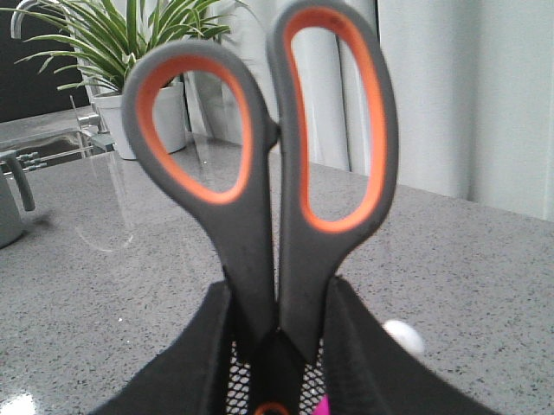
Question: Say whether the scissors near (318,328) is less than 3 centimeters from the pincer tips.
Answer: yes

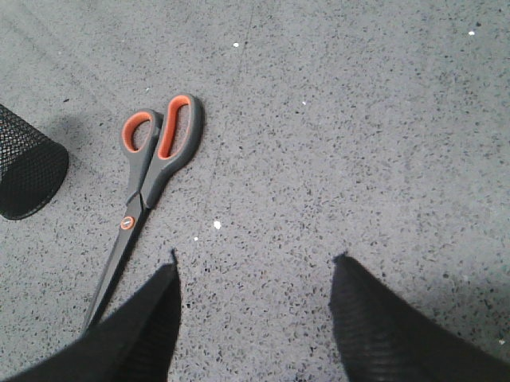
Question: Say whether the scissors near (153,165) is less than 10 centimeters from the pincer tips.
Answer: no

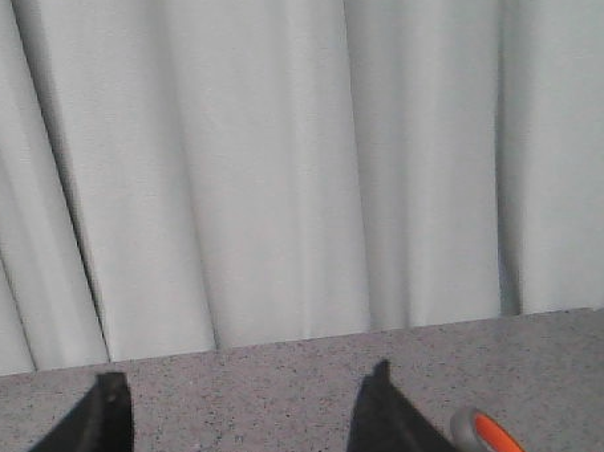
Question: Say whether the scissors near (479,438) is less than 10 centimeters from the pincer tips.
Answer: no

